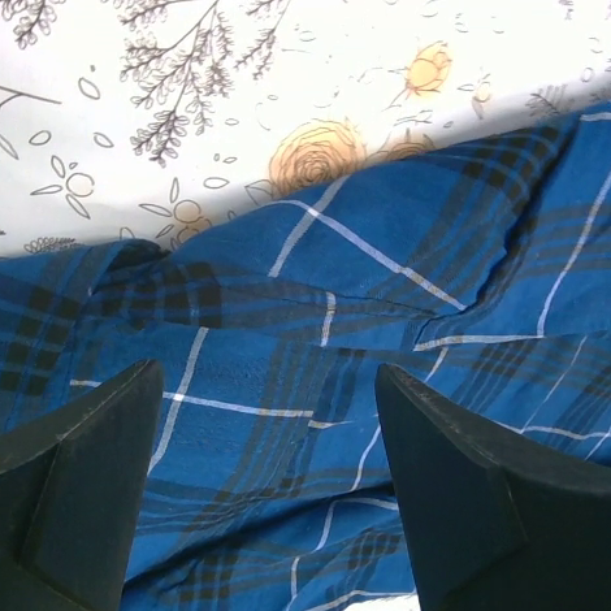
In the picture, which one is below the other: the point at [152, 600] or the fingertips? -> the point at [152, 600]
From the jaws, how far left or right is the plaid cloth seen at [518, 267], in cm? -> 10.2 cm to the right
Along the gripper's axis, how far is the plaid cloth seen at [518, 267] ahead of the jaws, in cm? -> 6.7 cm
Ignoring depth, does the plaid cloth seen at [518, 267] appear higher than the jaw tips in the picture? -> yes
